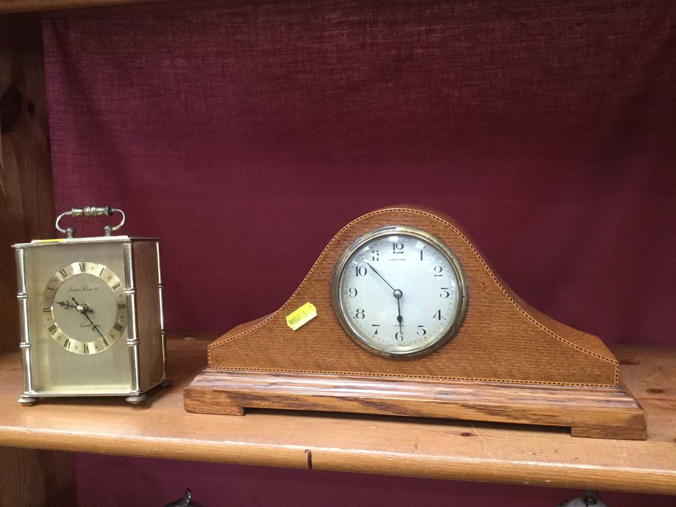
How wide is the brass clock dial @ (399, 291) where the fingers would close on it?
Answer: 0.100 m.
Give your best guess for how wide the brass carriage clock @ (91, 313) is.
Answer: 0.113 m.
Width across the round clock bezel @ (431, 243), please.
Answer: 0.099 m.
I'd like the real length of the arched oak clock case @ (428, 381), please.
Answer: 0.291 m.
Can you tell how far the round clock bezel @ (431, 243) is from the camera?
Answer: 0.535 m.
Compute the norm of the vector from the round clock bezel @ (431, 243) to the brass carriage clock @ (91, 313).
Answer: 0.274 m.
